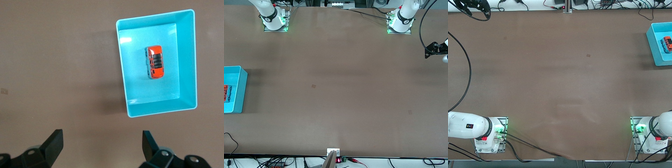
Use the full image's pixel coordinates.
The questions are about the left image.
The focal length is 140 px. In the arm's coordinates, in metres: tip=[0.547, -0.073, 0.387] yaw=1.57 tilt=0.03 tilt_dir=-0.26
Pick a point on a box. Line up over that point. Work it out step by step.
Box: at (157, 108)
Spot straight below the gripper: (110, 85)
Error right in the image ≈ 0.178 m
Error up in the image ≈ -0.083 m
Image right, in the arm's axes = (cos(yaw), sin(yaw)) = (cos(1.57), sin(1.57)) = (0.001, 1.000)
Image up, in the arm's axes = (-sin(yaw), cos(yaw)) = (-1.000, 0.001)
Move = error right × image right + error up × image up = 0.178 × (0.001, 1.000) + (-0.083) × (-1.000, 0.001) = (0.083, 0.178) m
Target = tip + move = (0.547, -0.073) + (0.083, 0.178) = (0.630, 0.105) m
Distance to move = √(0.083² + 0.178²) = 0.196 m
Lined up to begin with (within 0.02 m)? 0.196 ≥ 0.02, so no
